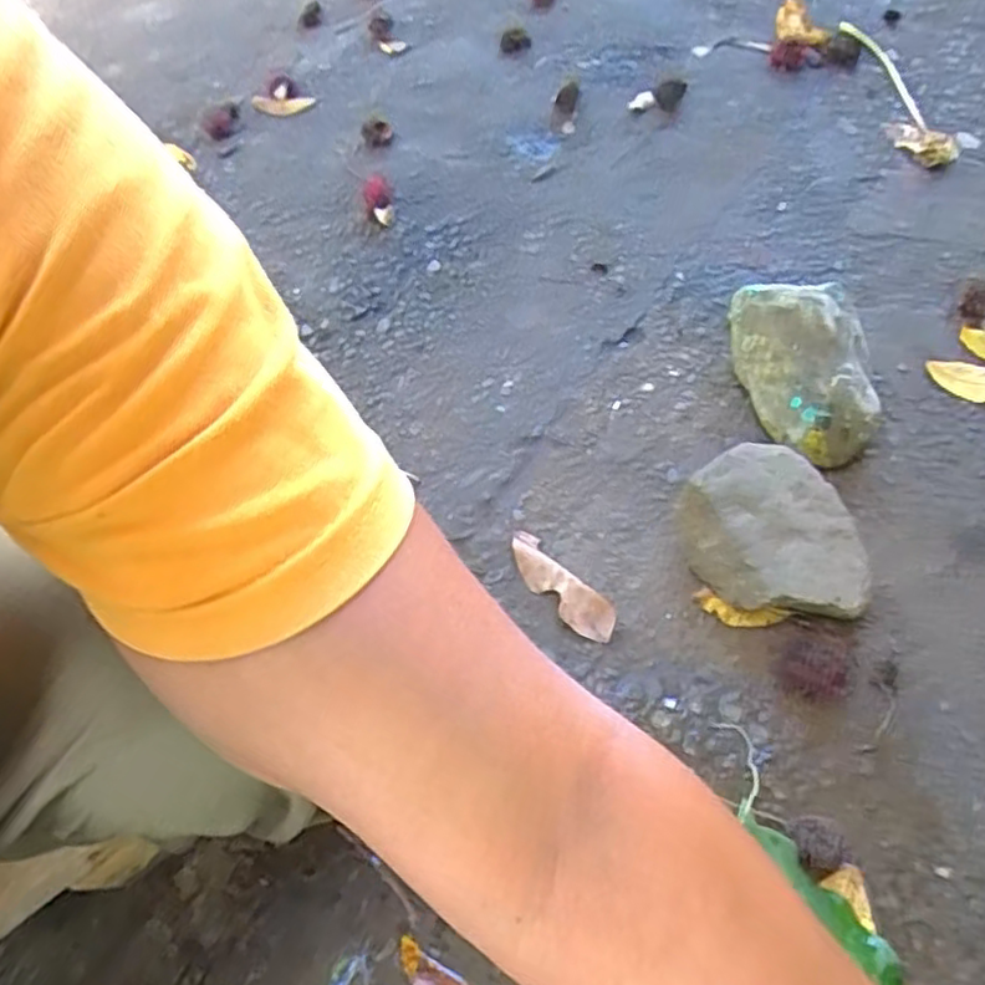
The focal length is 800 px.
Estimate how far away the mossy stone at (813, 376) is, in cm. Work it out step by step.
Endpoints: (827, 283), (829, 470)
Physical span ≈ 18.4 cm
Span in the image = √((829 - 827)² + (470 - 283)²) = 187 px
Depth = focal length · physical span / span in the image = 800 · 18.4 / 187 = 78.7 cm
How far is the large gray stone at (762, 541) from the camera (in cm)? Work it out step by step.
Endpoints: (677, 531), (858, 531)
Physical span ≈ 15.8 cm
Span in the image = 858 - 677 = 181 px
Depth = focal length · physical span / span in the image = 800 · 15.8 / 181 = 69.8 cm
